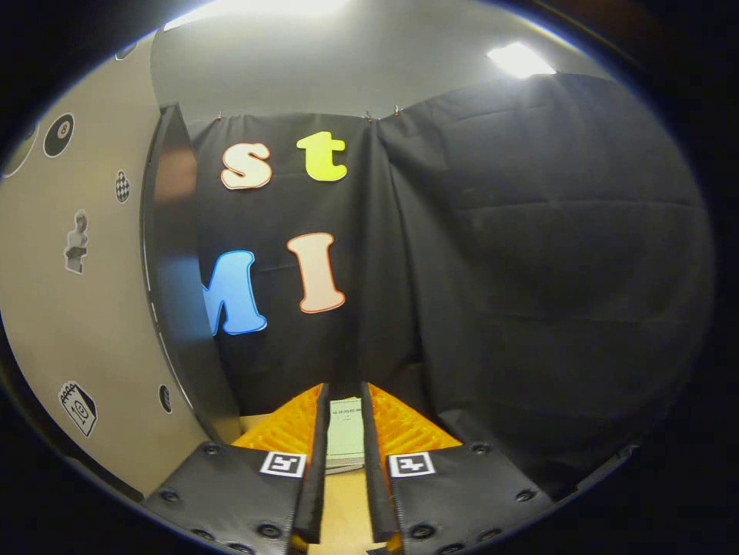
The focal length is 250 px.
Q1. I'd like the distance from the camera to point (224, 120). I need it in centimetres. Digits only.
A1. 67.9

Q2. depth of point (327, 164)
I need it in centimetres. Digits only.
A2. 91.1

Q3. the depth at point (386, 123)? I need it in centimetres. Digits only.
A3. 98.0

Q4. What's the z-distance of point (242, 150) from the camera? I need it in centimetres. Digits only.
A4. 72.8

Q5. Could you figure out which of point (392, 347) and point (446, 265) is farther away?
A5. point (392, 347)

